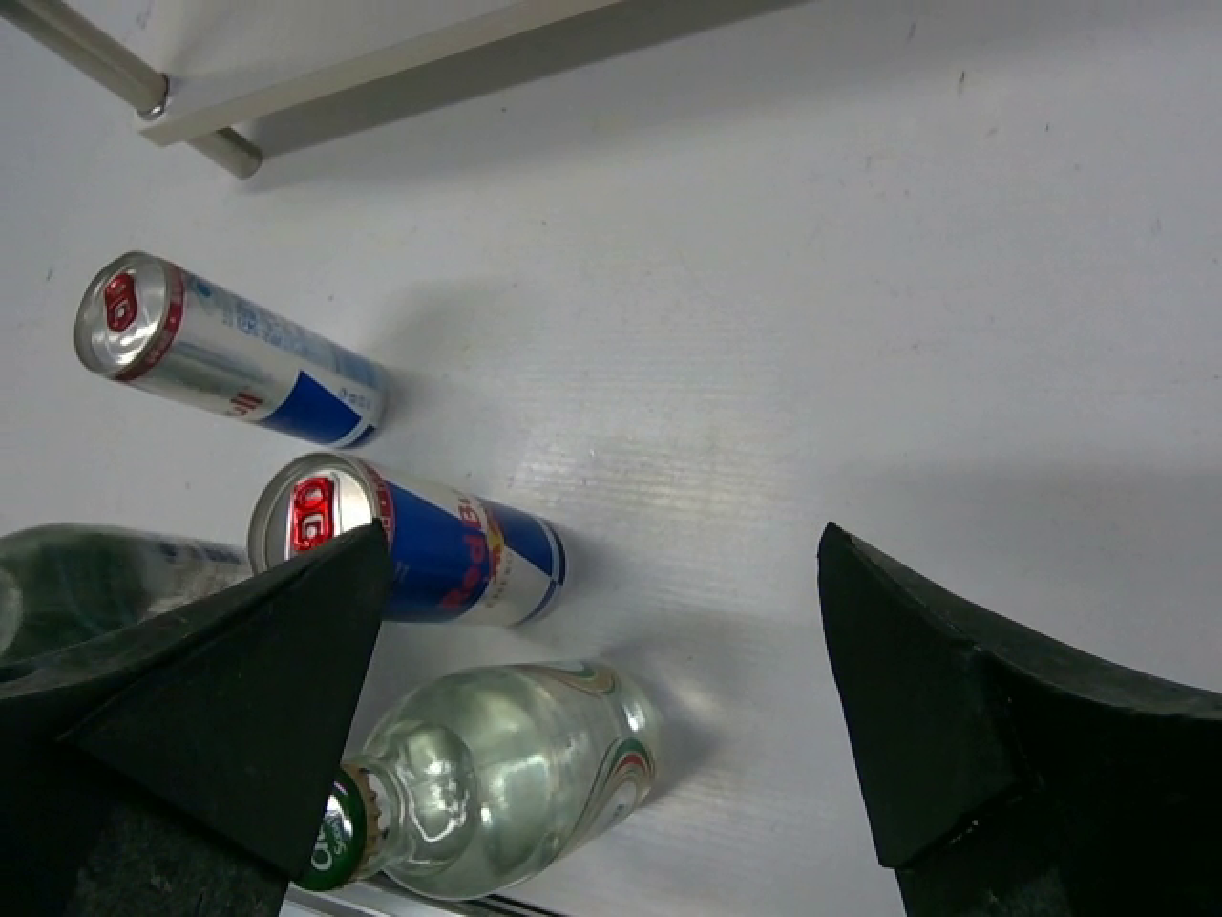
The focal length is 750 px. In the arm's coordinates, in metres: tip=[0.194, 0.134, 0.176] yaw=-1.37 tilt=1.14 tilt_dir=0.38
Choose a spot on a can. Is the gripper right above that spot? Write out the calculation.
Can: pixel (159, 329)
Spot straight below the gripper: (779, 588)
Gap right in the image ~ -0.203 m
Gap up in the image ~ 0.094 m
Image right, in the arm's axes = (cos(yaw), sin(yaw)) = (cos(-1.37), sin(-1.37)) = (0.199, -0.980)
Image up, in the arm's axes = (-sin(yaw), cos(yaw)) = (0.980, 0.199)
Move = gap right * image right + gap up * image up = -0.203 * (0.199, -0.980) + 0.094 * (0.980, 0.199) = (0.052, 0.218) m
Target = tip + move = (0.194, 0.134) + (0.052, 0.218) = (0.246, 0.352) m
Distance to move = sqrt(0.052**2 + 0.218**2) = 0.224 m
Lined up (within 0.02 m)? 0.224 >= 0.02, so no
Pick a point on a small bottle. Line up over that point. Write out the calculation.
Small bottle: pixel (503, 765)
Spot straight below the gripper: (779, 588)
Gap right in the image ~ -0.052 m
Gap up in the image ~ -0.052 m
Image right, in the arm's axes = (cos(yaw), sin(yaw)) = (cos(-1.37), sin(-1.37)) = (0.199, -0.980)
Image up, in the arm's axes = (-sin(yaw), cos(yaw)) = (0.980, 0.199)
Move = gap right * image right + gap up * image up = -0.052 * (0.199, -0.980) + (-0.052) * (0.980, 0.199) = (-0.061, 0.041) m
Target = tip + move = (0.194, 0.134) + (-0.061, 0.041) = (0.133, 0.175) m
Distance to move = sqrt((-0.061)**2 + 0.041**2) = 0.073 m
Lined up before moving (within 0.02 m)? 0.073 >= 0.02, so no
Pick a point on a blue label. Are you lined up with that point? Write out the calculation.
Blue label: pixel (316, 415)
Spot straight below the gripper: (779, 588)
Gap right in the image ~ -0.208 m
Gap up in the image ~ 0.084 m
Image right, in the arm's axes = (cos(yaw), sin(yaw)) = (cos(-1.37), sin(-1.37)) = (0.199, -0.980)
Image up, in the arm's axes = (-sin(yaw), cos(yaw)) = (0.980, 0.199)
Move = gap right * image right + gap up * image up = -0.208 * (0.199, -0.980) + 0.084 * (0.980, 0.199) = (0.041, 0.221) m
Target = tip + move = (0.194, 0.134) + (0.041, 0.221) = (0.235, 0.355) m
Distance to move = sqrt(0.041**2 + 0.221**2) = 0.225 m
Lined up (within 0.02 m)? 0.225 >= 0.02, so no
